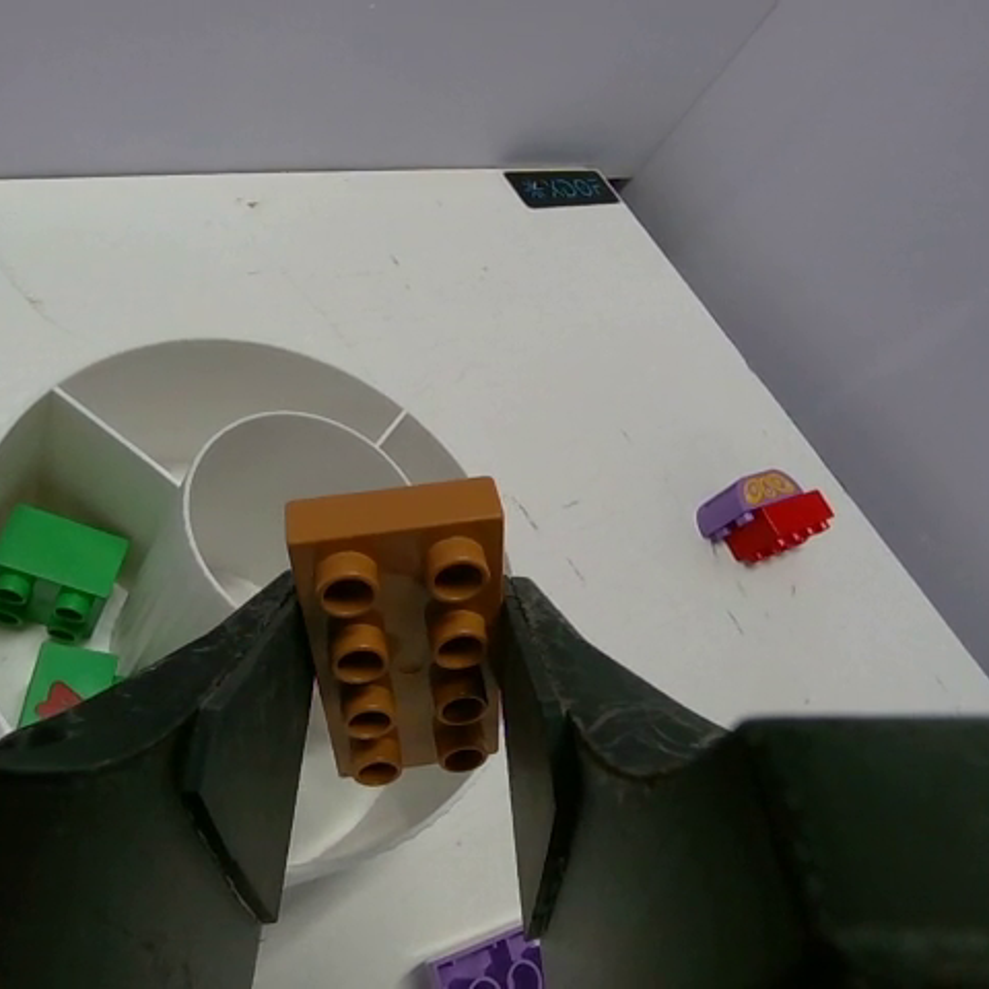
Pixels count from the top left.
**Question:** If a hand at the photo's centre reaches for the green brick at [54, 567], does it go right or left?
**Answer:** left

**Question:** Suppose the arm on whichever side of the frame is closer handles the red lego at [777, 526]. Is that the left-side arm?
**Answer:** no

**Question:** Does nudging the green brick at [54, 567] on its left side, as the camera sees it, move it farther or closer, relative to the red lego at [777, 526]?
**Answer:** closer

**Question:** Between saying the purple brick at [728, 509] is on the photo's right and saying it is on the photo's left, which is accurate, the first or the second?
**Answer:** the first

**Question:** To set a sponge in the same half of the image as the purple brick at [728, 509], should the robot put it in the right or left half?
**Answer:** right

